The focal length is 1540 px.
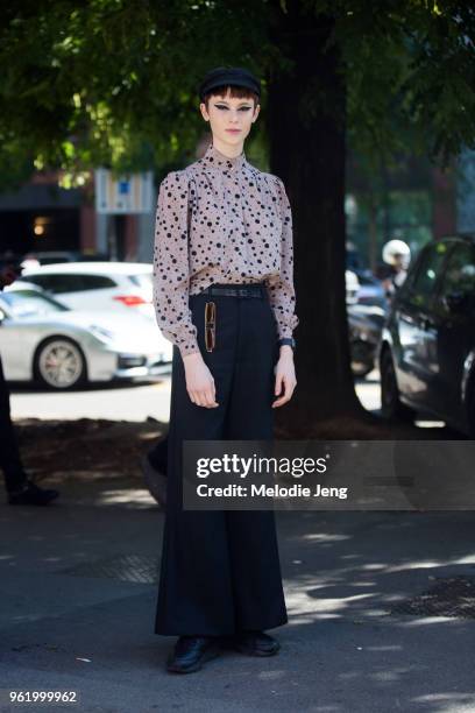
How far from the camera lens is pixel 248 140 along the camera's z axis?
12828 mm

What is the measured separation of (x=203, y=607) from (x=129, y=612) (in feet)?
3.36

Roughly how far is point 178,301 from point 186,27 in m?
5.06

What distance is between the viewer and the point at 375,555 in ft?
24.8

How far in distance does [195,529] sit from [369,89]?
6328 millimetres

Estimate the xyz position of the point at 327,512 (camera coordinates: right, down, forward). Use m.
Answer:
(0.52, 0.89, 8.88)

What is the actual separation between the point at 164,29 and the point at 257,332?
502cm

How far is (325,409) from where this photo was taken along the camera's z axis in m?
11.0

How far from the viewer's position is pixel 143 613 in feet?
20.8

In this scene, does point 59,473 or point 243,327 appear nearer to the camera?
point 243,327

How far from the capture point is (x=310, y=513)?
8.82 meters

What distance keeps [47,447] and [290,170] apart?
8.88 feet

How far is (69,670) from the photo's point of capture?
541cm

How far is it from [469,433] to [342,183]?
2.36 m

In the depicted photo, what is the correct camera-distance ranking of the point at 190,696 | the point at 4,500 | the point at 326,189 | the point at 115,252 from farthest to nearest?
the point at 115,252 → the point at 326,189 → the point at 4,500 → the point at 190,696

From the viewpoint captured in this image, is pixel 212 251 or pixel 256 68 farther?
pixel 256 68

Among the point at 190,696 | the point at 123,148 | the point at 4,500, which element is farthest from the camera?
the point at 123,148

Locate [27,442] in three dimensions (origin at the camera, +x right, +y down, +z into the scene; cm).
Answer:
(-160, 65, 1179)

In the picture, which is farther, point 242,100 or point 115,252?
point 115,252

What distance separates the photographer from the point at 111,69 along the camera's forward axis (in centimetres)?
1115

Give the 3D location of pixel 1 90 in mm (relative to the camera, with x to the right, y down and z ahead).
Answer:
(-1707, -1927, 11188)

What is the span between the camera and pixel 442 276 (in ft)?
38.2

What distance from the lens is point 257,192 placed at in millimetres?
5465
